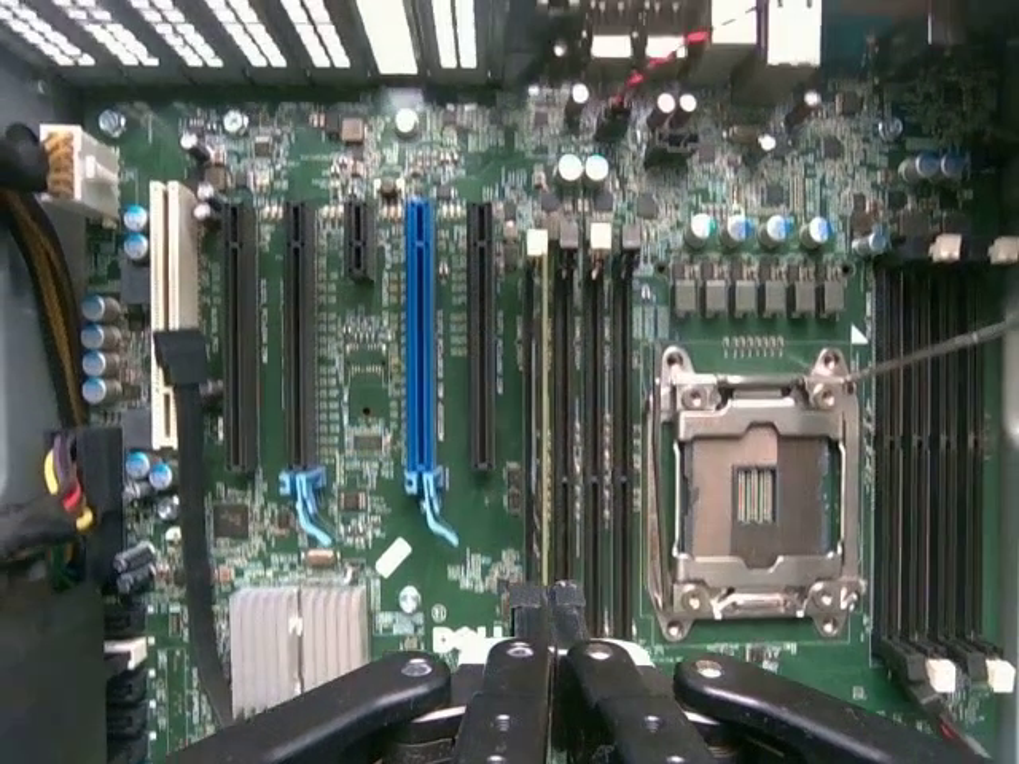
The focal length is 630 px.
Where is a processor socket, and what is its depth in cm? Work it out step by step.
Position in the image: (757, 494)
Edge pixels: (750, 376), (755, 616)
Size in pixels = sqrt((755 - 750)^2 + (616 - 376)^2) = 240 px
Real size: about 8.4 cm
Depth = focal length * real size / size in pixels = 630 * 8.4 / 240 = 22.1 cm
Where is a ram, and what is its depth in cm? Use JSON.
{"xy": [542, 414], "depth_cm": 21.8}
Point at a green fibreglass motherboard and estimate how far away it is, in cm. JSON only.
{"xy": [374, 398], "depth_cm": 21.9}
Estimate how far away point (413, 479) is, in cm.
20.6
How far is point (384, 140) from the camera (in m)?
0.218
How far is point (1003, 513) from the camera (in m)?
0.224
